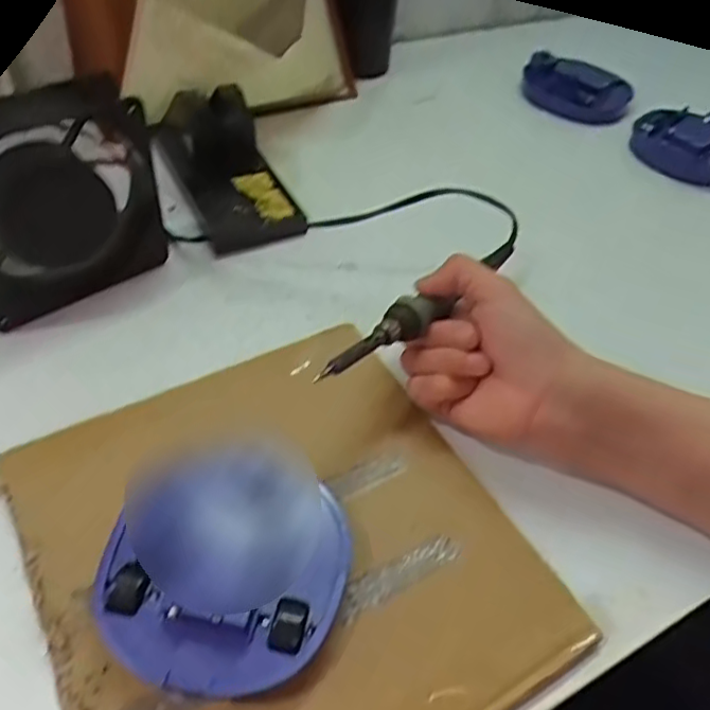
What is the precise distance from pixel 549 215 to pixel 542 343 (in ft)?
1.96

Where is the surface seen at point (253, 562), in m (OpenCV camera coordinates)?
(-0.046, 0.093, 0.293)

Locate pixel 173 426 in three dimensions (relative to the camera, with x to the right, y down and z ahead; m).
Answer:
(-0.099, 0.039, 0.356)

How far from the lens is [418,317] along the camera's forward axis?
0.35 m

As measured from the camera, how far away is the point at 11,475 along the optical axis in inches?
12.97

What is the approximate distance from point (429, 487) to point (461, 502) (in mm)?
18

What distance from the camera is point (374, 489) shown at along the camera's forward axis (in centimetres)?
34.1

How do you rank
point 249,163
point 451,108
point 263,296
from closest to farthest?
point 263,296 → point 249,163 → point 451,108

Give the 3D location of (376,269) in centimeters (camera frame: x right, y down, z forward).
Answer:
(1.6, -6.2, 47.0)

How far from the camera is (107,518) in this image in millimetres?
319

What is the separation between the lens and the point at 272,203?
0.49 metres

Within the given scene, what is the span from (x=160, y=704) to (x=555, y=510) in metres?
0.21

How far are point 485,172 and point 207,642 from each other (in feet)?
2.37

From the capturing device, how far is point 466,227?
0.46 meters

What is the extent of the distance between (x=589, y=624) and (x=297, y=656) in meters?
0.14

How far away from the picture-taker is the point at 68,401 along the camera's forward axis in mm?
375

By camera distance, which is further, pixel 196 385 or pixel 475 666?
pixel 196 385

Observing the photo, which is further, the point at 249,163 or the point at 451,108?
the point at 451,108

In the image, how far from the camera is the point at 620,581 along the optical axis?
1.075 feet

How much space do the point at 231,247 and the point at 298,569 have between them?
251mm

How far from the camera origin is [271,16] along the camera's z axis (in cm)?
60.1

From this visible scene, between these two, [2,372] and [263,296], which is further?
[263,296]

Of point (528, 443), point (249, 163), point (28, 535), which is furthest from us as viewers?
point (249, 163)
